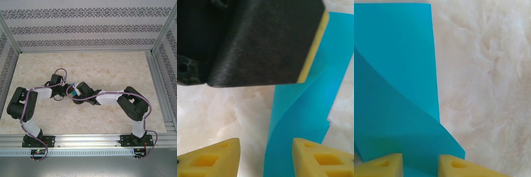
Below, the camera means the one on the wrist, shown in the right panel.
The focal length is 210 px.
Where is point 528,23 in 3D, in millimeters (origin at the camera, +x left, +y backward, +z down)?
(-82, -205, -62)

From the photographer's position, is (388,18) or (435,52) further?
(435,52)

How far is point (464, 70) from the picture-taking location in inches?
5.60

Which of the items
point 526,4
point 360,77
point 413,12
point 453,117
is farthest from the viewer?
point 526,4

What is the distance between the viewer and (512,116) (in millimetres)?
215

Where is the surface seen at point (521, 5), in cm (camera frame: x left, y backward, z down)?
(-6.9, -18.9, -7.3)

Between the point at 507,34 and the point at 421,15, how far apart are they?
100mm

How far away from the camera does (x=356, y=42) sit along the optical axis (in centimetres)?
8.0

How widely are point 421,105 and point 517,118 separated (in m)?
0.15

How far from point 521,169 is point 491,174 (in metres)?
0.21

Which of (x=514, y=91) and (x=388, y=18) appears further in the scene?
(x=514, y=91)

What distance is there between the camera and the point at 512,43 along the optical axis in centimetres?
18.7

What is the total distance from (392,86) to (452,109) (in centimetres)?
6.1

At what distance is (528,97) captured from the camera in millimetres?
237

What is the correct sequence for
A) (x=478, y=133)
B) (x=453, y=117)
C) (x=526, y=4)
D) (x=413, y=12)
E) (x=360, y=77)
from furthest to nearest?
(x=526, y=4) > (x=478, y=133) > (x=453, y=117) > (x=413, y=12) > (x=360, y=77)

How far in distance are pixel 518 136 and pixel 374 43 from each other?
0.20 meters

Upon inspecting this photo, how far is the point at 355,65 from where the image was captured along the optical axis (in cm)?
7.7

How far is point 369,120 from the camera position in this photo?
8.5 centimetres

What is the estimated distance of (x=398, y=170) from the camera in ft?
0.25

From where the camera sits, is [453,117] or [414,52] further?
[453,117]

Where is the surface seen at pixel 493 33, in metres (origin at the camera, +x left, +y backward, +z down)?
(-0.039, -0.162, -0.042)

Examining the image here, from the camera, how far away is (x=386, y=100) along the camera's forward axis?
8.7 centimetres

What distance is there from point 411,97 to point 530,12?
6.30 inches
